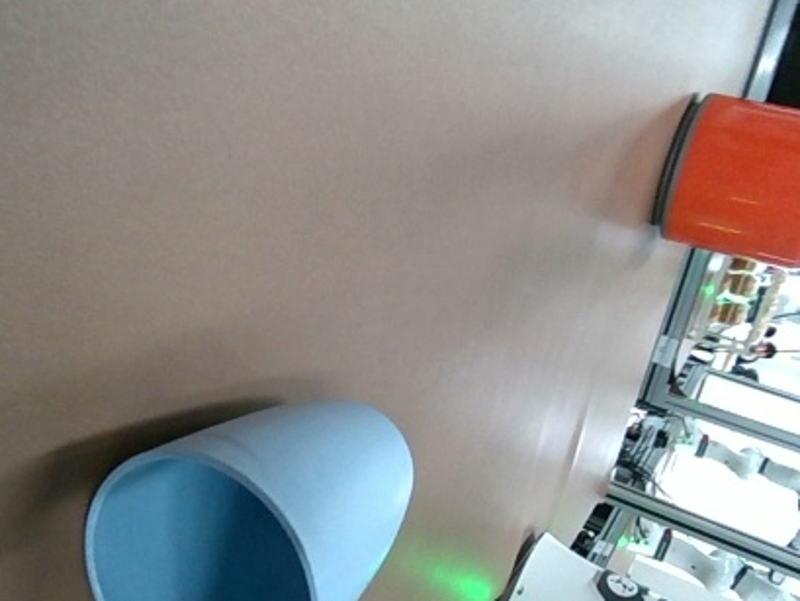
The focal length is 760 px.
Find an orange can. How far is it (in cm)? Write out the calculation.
Position in the image: (763, 183)
Edge pixels: (749, 255), (782, 106)
Size in pixels = √((782 - 749)² + (255 - 106)²) = 153 px
Actual size ≈ 17.3 cm
Depth = focal length · actual size / size in pixels = 760 · 17.3 / 153 = 85.9 cm
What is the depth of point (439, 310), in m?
0.415
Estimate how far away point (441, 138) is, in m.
0.347
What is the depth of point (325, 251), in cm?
29.1
